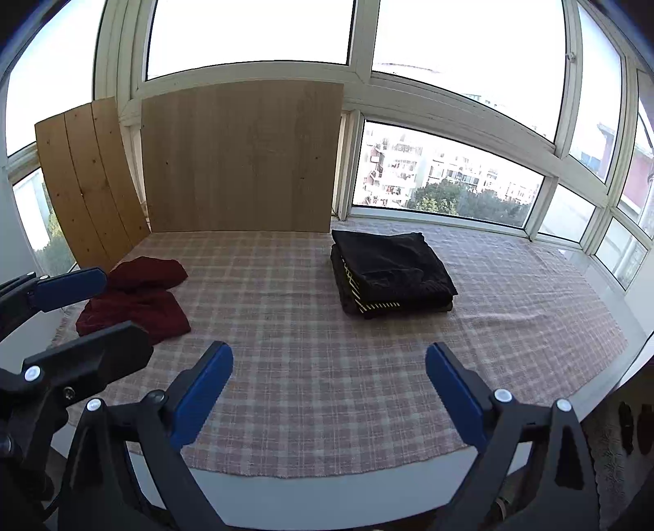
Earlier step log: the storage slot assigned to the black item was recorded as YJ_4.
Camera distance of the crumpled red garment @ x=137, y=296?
Roughly 40.5 cm.
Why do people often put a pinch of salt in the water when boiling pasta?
The salt seasons the pasta as it cooks.
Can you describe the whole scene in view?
A surface covered with a plaid cloth sits beside a curved row of windows, with a dark red fabric bundle and a folded black item on it. Wooden boards lean against the windows, and buildings and trees can be seen outside. Black gripper arms with blue pads reach in from the bottom and left edges.
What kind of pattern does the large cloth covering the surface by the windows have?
It has a plaid pattern of crossing lines.
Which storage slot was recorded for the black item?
The recorded storage slot was YJ_4.
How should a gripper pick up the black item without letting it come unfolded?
It should grip all the folded layers together and lift slowly, keeping the stack level.
